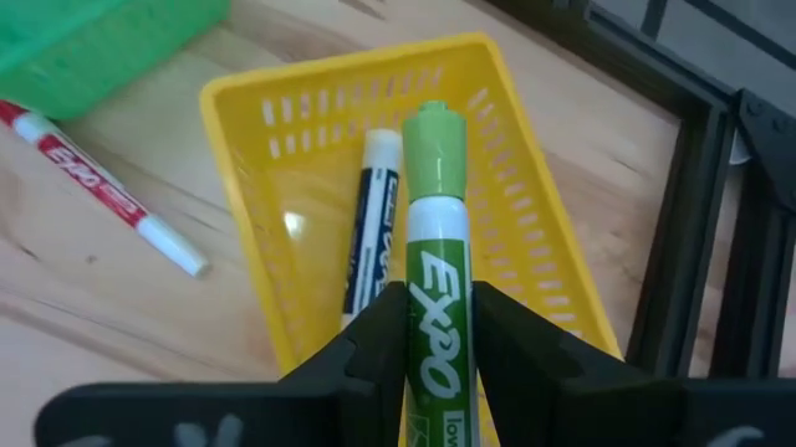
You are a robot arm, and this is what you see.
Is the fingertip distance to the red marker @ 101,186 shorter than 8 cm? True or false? False.
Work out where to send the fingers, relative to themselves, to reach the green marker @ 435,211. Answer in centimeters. left by 0.2, up by 2.4, back by 0.1
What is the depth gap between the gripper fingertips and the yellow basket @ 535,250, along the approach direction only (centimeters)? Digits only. 6.1
